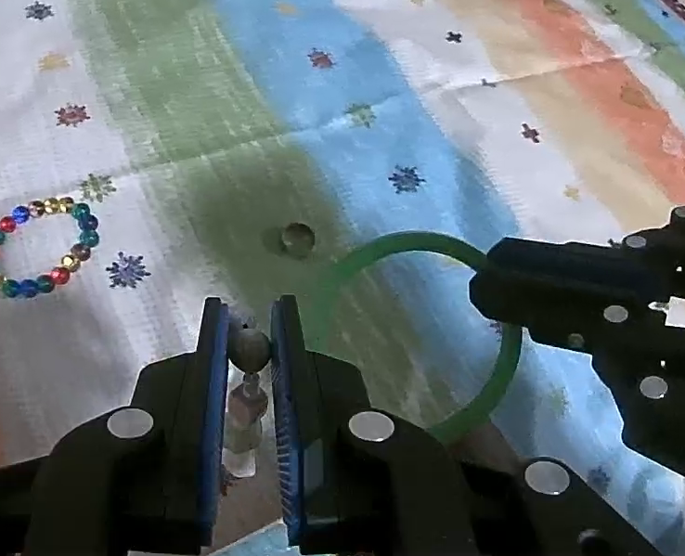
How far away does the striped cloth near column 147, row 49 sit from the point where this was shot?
It's roughly 36.7 centimetres from the lens.
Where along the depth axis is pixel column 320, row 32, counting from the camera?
Estimated at 42.5 centimetres.
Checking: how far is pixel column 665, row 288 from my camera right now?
Pixel column 665, row 288 sits about 15.3 centimetres away.
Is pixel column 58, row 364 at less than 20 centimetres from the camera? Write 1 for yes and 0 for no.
0
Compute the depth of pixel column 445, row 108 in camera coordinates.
Close to 42.3 centimetres.
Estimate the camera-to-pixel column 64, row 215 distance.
I'd estimate 29.2 centimetres.
